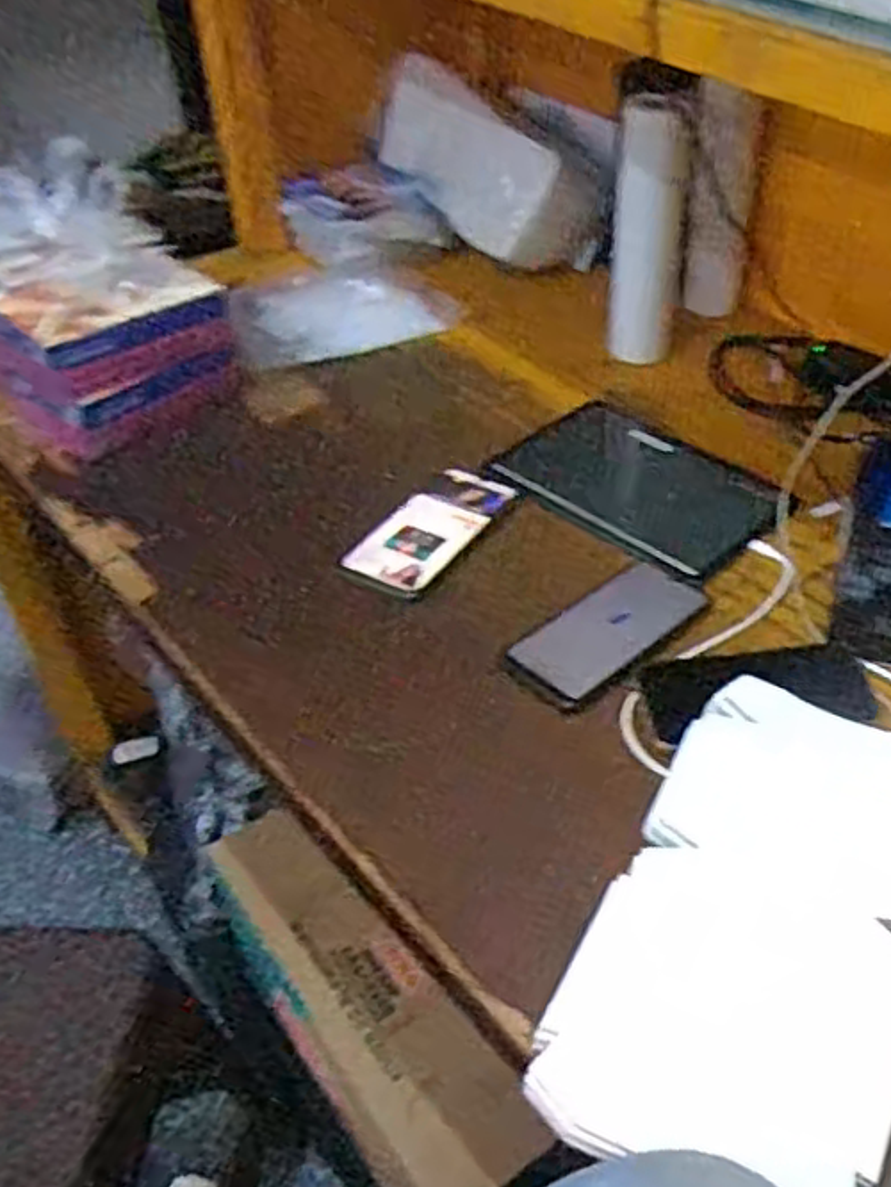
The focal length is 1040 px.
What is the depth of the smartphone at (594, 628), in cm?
80.0
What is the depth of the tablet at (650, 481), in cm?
94.2
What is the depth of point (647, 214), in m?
1.020
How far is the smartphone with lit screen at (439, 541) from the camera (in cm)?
87.9
